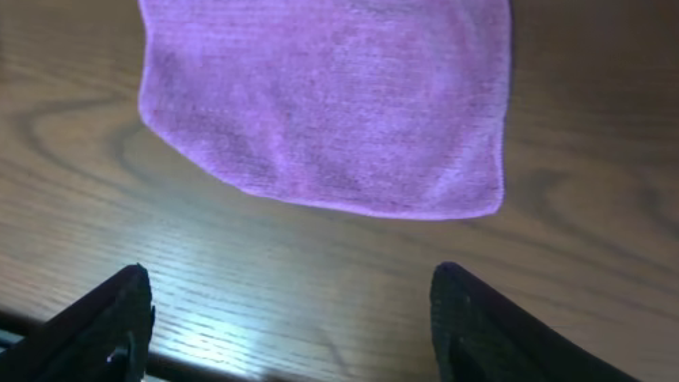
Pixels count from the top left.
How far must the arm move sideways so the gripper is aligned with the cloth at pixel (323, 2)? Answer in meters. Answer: 0.029m right.
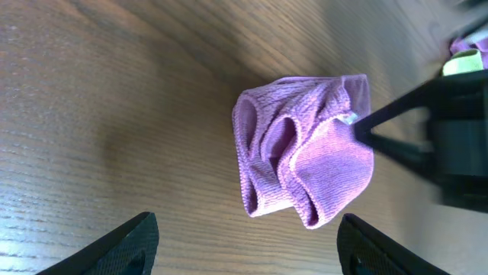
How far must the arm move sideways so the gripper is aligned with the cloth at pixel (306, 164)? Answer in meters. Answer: 0.047m right.
